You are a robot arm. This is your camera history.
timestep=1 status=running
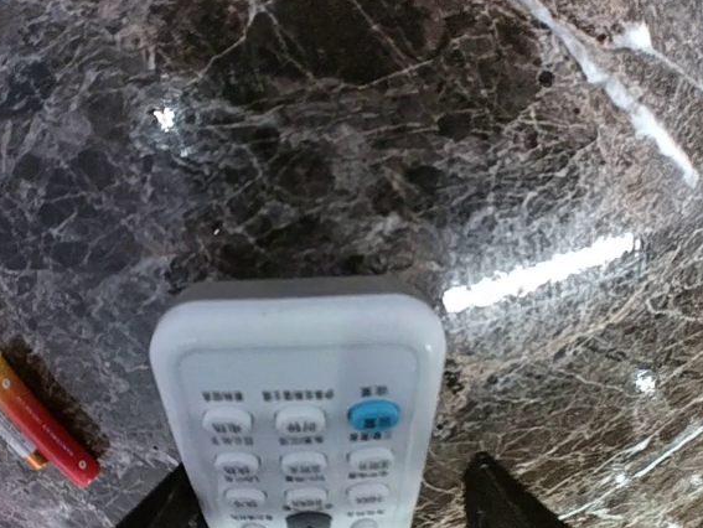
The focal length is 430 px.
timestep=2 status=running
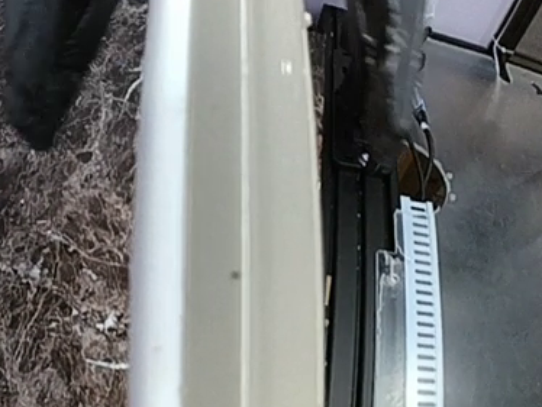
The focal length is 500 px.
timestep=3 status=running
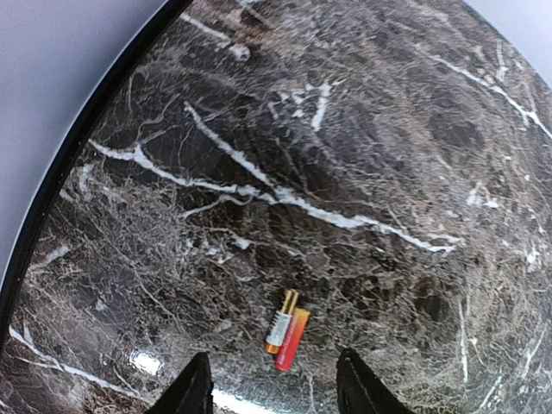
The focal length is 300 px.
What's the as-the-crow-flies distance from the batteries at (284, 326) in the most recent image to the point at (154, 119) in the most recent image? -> 6.2 inches
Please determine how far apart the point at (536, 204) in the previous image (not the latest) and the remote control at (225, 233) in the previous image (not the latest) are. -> 24.1 inches
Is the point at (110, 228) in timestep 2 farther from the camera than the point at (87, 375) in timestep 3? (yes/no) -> yes
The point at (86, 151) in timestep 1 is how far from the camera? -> 2.6 inches
